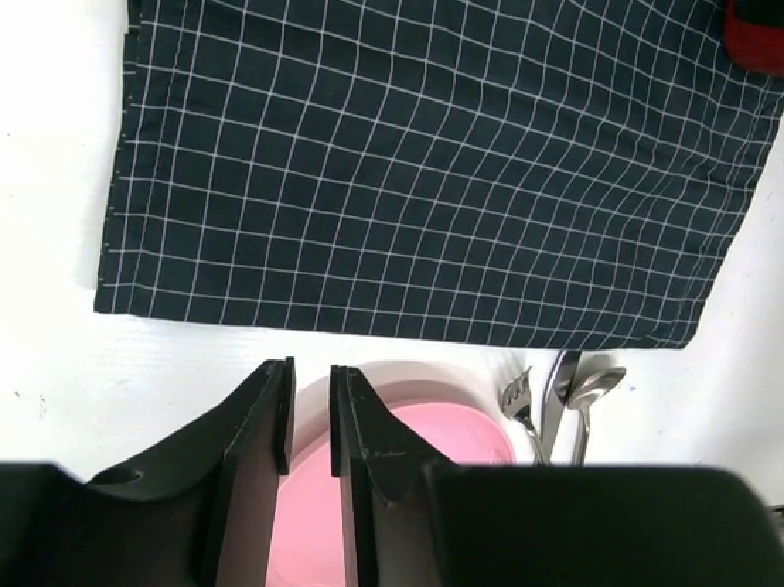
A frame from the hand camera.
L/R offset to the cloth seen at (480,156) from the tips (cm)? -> Roughly 8.4 centimeters to the right for the cloth seen at (480,156).
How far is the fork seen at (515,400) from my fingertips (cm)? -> That's about 29.5 centimeters.
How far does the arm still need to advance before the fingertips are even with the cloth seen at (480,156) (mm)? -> Around 170 millimeters to go.
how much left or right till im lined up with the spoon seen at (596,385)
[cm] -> Close to 21.1 centimeters to the right.
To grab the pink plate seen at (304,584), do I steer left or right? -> Hmm, left.
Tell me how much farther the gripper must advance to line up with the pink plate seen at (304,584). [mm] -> The pink plate seen at (304,584) is 20 millimeters ahead.
